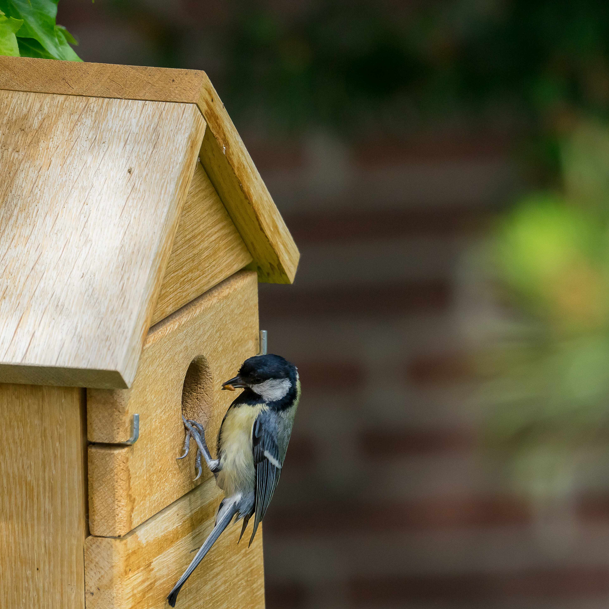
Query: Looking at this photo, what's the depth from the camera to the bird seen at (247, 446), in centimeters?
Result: 72.5 centimeters
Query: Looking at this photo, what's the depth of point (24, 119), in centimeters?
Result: 64.7 centimeters
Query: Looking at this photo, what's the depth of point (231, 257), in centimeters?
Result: 72.8 centimeters
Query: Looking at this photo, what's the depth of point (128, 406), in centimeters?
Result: 62.8 centimeters
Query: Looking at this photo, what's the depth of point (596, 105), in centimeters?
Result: 105.5 centimeters
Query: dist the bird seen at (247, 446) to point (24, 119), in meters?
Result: 0.189 meters
